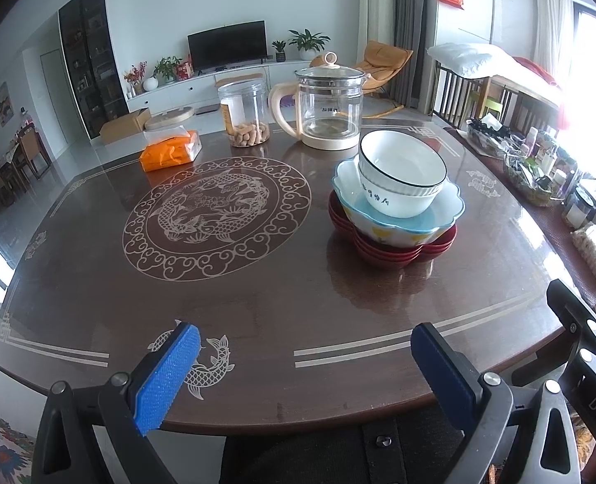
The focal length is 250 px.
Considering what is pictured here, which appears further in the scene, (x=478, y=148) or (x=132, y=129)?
(x=132, y=129)

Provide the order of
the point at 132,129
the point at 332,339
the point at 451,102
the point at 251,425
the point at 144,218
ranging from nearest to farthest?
the point at 251,425, the point at 332,339, the point at 144,218, the point at 451,102, the point at 132,129

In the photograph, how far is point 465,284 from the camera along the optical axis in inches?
11.58

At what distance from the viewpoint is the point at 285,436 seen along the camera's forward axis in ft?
0.680

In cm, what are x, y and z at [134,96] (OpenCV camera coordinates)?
(-198.2, -176.9, 222.7)

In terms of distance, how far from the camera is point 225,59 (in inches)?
87.96

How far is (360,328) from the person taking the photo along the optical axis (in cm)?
26.9

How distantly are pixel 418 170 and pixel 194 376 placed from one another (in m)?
0.374

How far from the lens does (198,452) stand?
24.09 inches

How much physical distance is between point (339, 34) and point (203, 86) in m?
1.626

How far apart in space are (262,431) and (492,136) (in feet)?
3.435

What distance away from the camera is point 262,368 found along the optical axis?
24.5 cm

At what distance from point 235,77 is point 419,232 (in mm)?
2823

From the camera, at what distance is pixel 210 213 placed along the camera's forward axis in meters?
0.417

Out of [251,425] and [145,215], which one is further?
[145,215]

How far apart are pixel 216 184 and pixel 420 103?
251.1 centimetres

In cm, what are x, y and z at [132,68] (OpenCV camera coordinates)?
(-197.7, -208.2, 200.1)

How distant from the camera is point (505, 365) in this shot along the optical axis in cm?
21.2

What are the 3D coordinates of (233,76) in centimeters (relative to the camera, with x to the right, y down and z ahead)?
(-70.9, -181.2, 229.6)

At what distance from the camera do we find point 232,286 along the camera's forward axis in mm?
318

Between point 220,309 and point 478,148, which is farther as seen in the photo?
point 478,148

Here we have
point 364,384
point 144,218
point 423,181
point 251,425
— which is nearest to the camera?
point 251,425

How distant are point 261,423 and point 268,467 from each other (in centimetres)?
5.4
